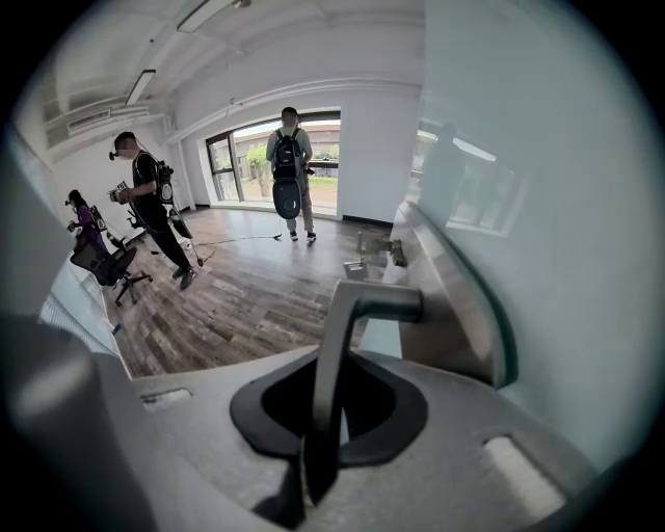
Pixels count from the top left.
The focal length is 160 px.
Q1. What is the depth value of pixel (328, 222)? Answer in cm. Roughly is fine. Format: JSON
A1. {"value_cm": 253}

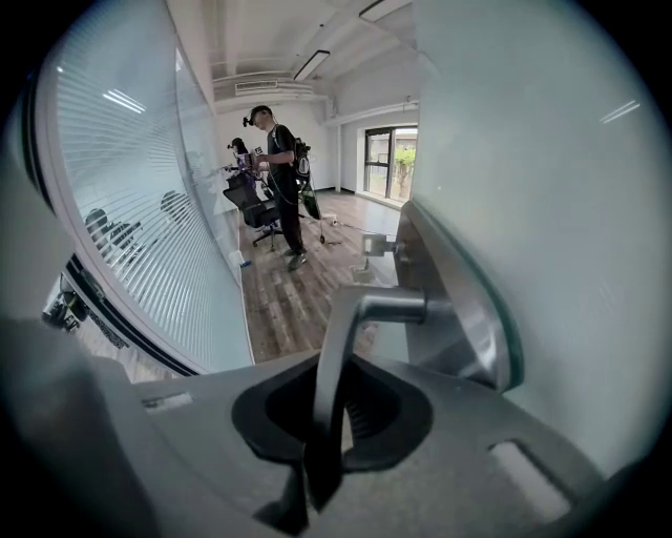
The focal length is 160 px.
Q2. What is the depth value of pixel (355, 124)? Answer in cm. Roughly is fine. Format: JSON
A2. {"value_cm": 316}

